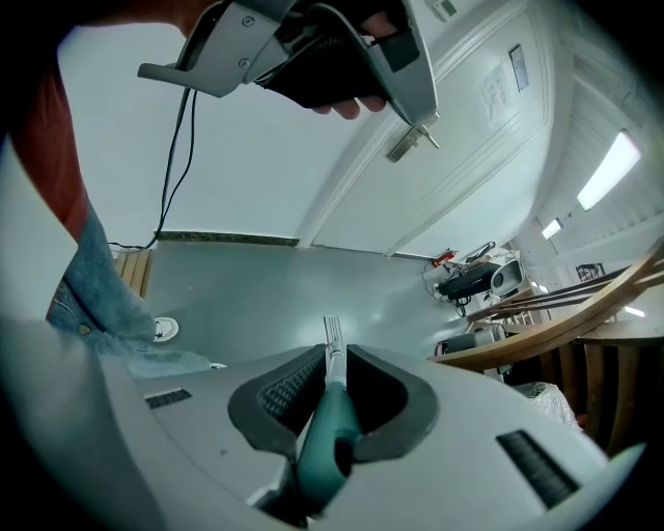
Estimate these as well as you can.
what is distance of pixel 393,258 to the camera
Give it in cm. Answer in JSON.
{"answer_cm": 214.8}

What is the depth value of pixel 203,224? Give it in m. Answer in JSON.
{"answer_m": 0.847}

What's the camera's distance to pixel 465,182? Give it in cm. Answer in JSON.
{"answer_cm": 107.8}

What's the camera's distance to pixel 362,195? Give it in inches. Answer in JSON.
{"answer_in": 41.5}

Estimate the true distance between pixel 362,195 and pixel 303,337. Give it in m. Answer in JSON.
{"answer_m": 1.079}

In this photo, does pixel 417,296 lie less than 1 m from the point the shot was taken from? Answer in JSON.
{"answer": false}

